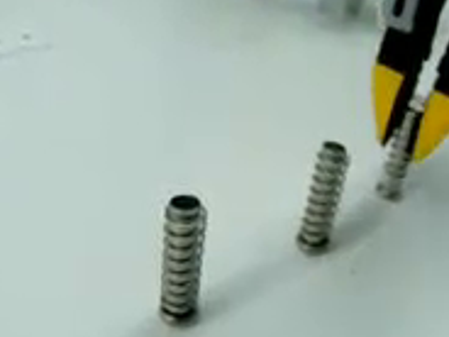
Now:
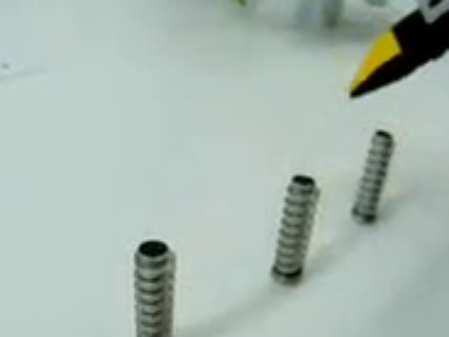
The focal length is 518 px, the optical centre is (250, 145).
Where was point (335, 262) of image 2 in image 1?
[359, 236]
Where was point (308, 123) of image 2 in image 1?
[329, 105]
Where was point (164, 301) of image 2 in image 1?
[193, 259]
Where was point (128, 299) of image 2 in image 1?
[154, 256]
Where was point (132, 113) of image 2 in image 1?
[155, 87]
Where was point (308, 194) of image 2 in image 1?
[338, 161]
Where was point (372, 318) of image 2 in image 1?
[395, 293]
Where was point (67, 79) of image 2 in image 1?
[89, 52]
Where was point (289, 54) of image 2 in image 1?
[311, 39]
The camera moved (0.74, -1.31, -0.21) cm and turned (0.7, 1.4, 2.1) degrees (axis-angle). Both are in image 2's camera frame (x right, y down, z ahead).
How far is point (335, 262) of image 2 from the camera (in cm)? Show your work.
Match in image 1: (359, 236)
Lens distortion: small
Without the rotation = (359, 236) rotated by (-0.7, -1.4, -2.1) degrees = (349, 238)
Shift in y = 238 − 262 = -24 px
Pixels from centre = 238 − 145 = 93 px
Depth = (focal length × move down − pixels from centre × move ahead) / shift = (518 × (-1.31) − 93 × (-0.21)) / (-24) = (-678.58 − (-19.53)) / (-24) = -659.05 / (-24) = 27.5 cm
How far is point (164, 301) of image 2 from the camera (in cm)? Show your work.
Match in image 1: (193, 259)
Lens distortion: too large to triangulate
Depth ≈ 19.4 cm
